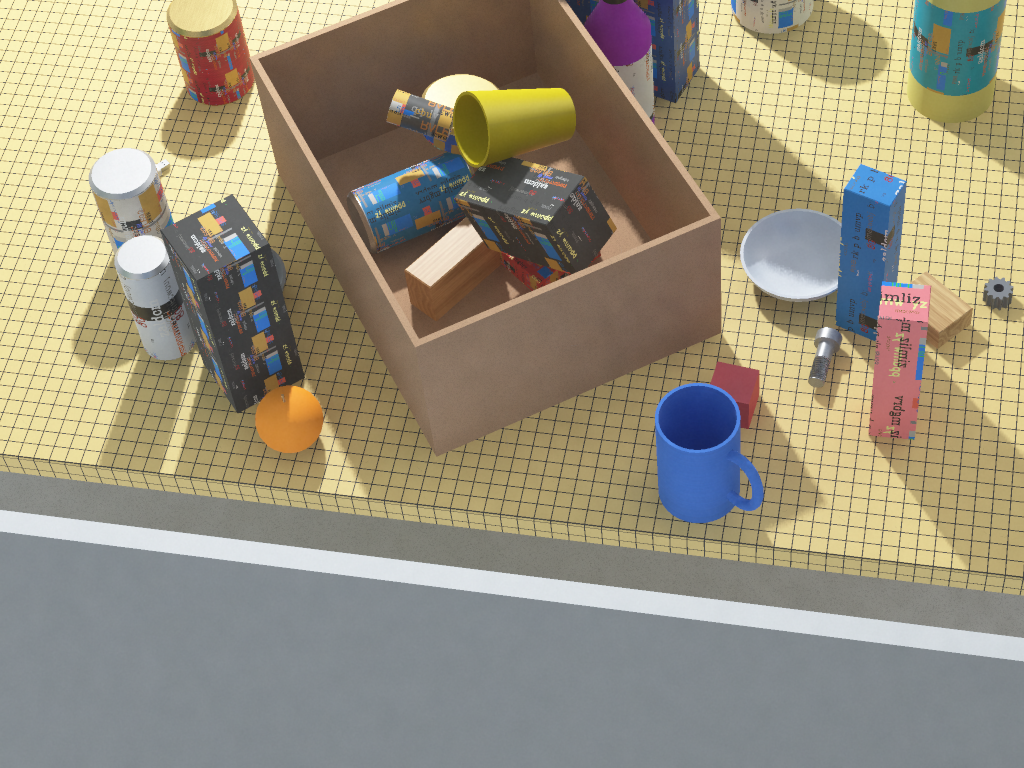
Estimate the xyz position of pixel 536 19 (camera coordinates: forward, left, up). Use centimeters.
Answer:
(225.1, -2.5, 37.1)

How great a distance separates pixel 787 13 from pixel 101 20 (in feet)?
2.458

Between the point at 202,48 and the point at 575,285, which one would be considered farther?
the point at 202,48

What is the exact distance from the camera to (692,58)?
7.506 ft

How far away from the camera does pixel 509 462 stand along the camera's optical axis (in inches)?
80.55

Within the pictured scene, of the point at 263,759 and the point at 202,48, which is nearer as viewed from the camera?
the point at 263,759

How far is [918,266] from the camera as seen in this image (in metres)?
2.142

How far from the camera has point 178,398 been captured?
6.956 feet

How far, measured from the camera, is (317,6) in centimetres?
241.9

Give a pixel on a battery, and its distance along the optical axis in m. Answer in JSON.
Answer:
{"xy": [421, 115], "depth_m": 2.124}

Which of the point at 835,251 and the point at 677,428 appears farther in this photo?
the point at 835,251

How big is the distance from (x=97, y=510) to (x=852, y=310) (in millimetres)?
1313

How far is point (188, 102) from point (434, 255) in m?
0.392

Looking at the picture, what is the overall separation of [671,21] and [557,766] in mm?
746

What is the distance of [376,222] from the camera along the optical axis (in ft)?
7.066

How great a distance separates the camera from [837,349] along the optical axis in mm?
2080

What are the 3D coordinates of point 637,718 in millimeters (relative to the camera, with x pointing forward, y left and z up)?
(1860, -105, -281)

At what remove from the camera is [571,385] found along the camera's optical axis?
6.784 ft

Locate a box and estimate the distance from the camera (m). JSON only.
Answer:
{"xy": [234, 301], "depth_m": 1.987}
